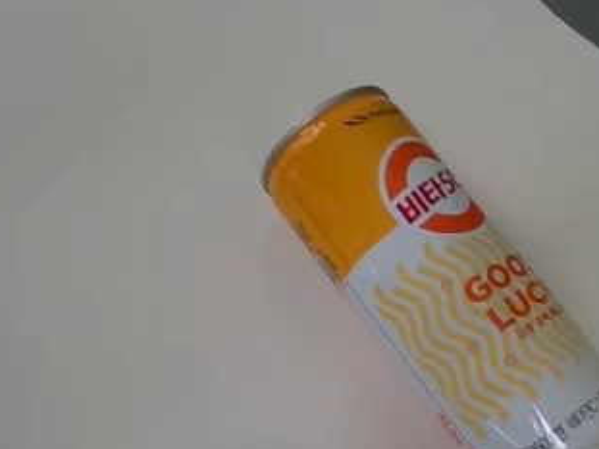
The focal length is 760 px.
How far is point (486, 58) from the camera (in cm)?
30.4
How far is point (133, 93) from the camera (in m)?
0.28
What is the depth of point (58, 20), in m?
0.28
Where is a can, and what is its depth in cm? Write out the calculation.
Position in the image: (507, 370)
Edge pixels: (384, 336), (507, 243)
Apparent span = sqrt((507 - 384)^2 + (336 - 243)^2) = 154 px
True span ≈ 4.7 cm
Depth = focal length * true span / apparent span = 760 * 4.7 / 154 = 23.2 cm
